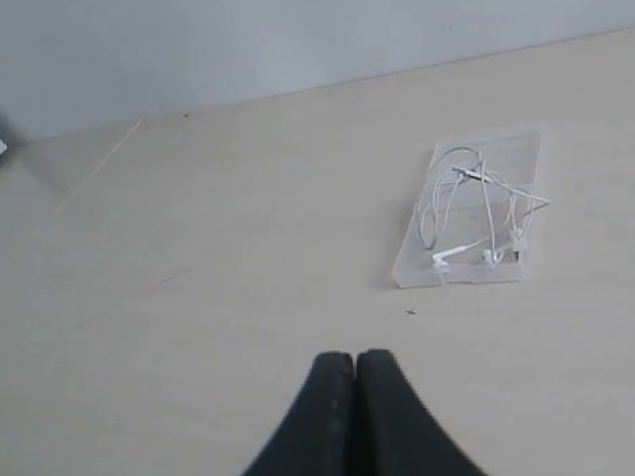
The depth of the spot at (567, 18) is 0.700 m.
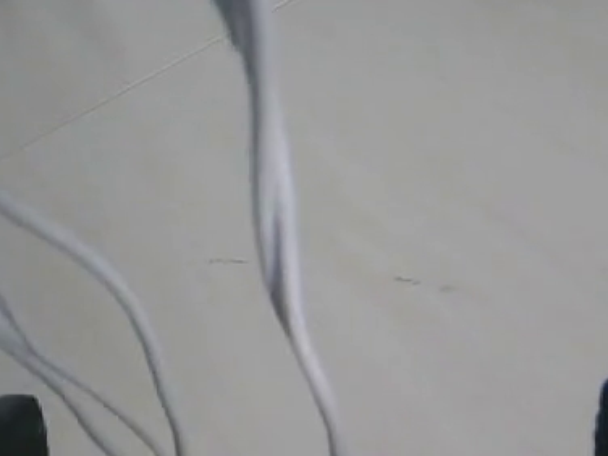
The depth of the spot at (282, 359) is 0.454 m.
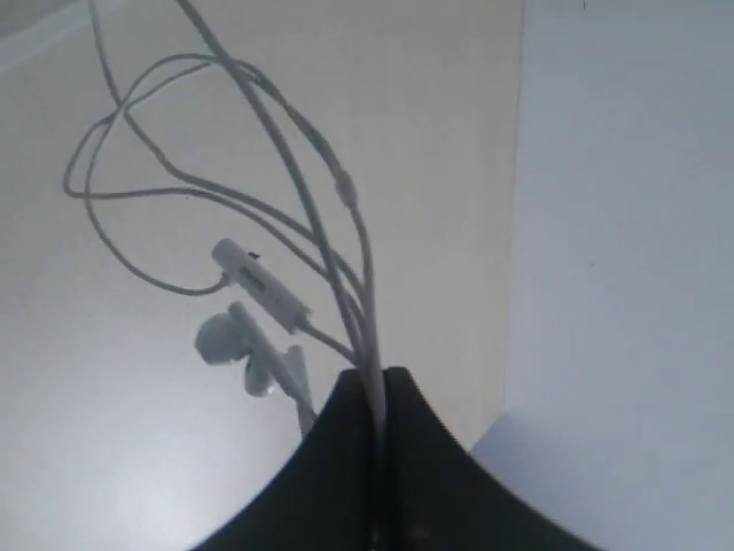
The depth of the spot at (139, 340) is 0.271 m.
